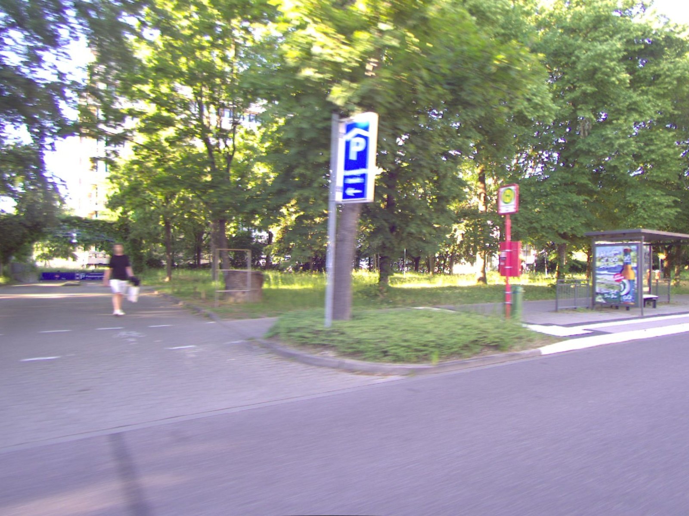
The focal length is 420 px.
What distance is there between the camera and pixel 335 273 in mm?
7253

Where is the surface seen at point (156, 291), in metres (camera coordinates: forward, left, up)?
(16.74, 7.52, -1.30)

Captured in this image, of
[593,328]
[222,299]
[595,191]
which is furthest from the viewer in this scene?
[595,191]

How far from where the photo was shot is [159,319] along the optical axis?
9.61m

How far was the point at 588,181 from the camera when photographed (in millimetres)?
18723

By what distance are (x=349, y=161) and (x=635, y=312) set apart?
399 inches

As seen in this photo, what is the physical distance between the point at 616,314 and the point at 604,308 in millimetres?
1551

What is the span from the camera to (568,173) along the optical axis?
18.7 m

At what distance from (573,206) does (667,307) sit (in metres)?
6.80

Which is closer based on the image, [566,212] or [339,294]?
[339,294]

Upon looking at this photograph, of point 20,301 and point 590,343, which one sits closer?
point 590,343

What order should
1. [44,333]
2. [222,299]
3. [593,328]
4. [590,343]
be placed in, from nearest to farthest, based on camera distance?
[44,333] < [590,343] < [593,328] < [222,299]

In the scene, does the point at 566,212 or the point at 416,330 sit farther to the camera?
the point at 566,212

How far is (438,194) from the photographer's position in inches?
516

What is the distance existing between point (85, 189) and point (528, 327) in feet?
278

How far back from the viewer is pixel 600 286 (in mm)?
13682

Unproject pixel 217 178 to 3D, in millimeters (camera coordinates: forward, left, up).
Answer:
(13400, 4040, 2437)

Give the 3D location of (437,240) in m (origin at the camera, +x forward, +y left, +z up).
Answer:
(14.87, -3.22, 0.60)

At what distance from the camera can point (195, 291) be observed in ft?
50.5

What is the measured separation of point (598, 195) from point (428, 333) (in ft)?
65.7

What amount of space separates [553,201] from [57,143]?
65.2ft

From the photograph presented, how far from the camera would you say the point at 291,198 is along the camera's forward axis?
44.8 ft

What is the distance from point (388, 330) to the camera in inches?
264
